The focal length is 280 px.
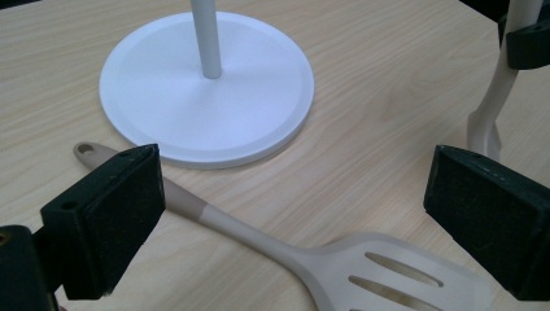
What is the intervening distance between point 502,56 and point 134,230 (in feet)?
0.662

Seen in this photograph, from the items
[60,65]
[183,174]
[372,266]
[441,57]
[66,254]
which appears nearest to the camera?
[66,254]

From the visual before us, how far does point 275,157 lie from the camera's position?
254 mm

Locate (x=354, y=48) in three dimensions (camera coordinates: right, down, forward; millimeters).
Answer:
(100, -134, 351)

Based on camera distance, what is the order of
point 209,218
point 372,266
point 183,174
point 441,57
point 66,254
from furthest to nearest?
point 441,57
point 183,174
point 209,218
point 372,266
point 66,254

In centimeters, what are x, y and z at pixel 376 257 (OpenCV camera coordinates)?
(7.2, 7.1, 19.7)

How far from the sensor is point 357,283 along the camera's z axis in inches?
7.55

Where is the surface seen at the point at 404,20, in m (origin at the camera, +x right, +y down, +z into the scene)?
(0.184, -0.193, 0.398)

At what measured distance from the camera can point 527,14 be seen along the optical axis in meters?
0.147

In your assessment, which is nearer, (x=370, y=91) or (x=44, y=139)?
(x=44, y=139)

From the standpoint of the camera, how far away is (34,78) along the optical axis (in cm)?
27.0

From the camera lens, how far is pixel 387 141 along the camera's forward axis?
0.913 feet

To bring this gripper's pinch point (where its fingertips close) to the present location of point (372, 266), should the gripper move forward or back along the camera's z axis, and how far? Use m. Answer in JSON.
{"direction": "forward", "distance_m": 0.076}

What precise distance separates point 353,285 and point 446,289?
0.056 m

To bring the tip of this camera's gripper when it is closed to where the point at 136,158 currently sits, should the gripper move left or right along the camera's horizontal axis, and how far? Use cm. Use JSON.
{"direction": "left", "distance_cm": 4.9}

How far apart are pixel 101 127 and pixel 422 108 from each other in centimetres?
32.3

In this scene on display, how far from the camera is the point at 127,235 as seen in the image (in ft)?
0.243

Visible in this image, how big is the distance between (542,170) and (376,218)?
0.194 m

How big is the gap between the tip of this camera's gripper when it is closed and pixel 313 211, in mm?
129

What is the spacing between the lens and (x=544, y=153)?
29.3 cm

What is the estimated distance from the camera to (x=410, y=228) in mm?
232

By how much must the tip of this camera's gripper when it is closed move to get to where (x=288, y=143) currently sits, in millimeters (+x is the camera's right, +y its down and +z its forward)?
(3, -14, 152)

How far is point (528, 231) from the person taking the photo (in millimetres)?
63

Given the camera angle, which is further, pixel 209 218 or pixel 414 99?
pixel 414 99

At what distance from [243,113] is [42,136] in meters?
0.173

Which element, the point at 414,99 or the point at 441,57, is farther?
the point at 441,57
